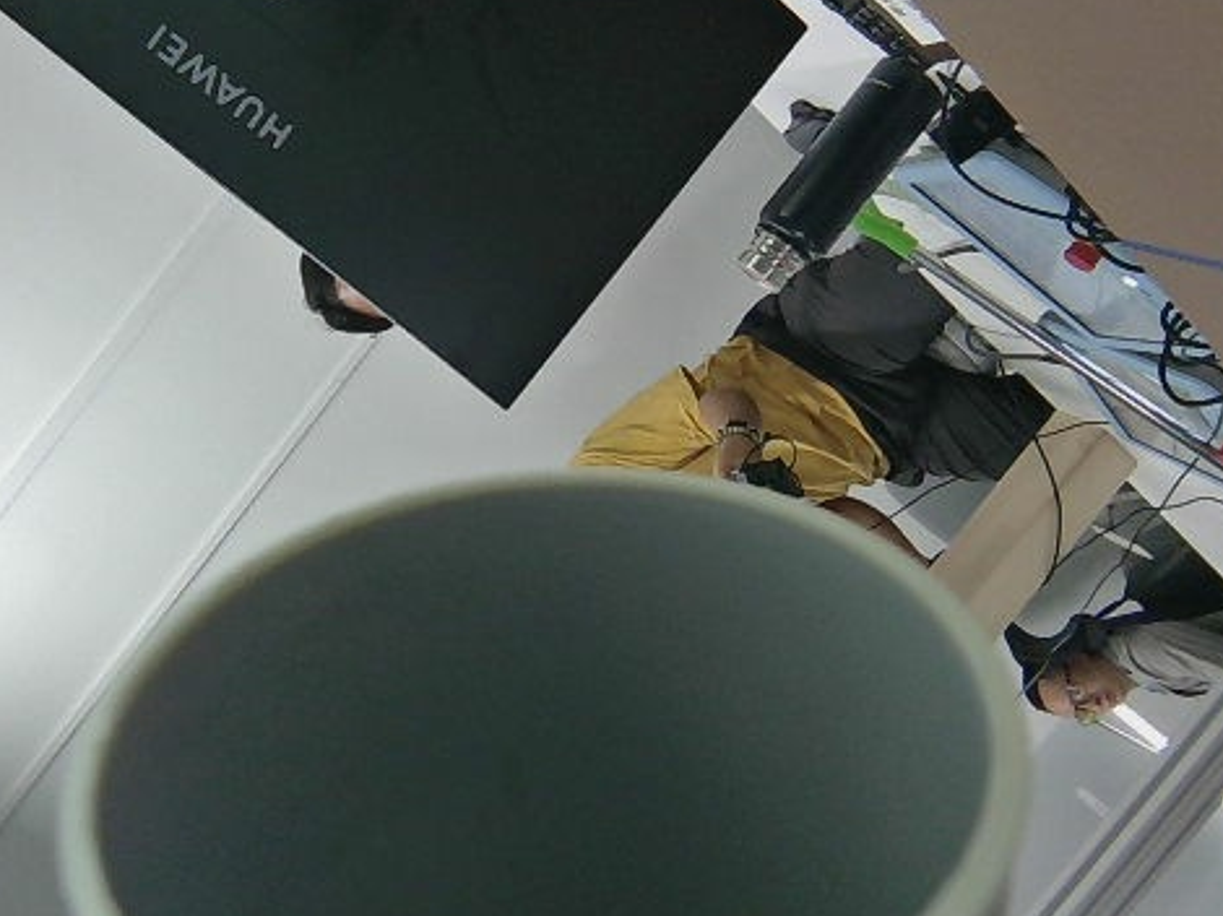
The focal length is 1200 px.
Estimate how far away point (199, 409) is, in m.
2.583
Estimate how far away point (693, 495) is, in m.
0.131
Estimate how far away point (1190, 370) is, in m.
1.188
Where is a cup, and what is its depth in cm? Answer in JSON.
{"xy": [589, 735], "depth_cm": 14.4}
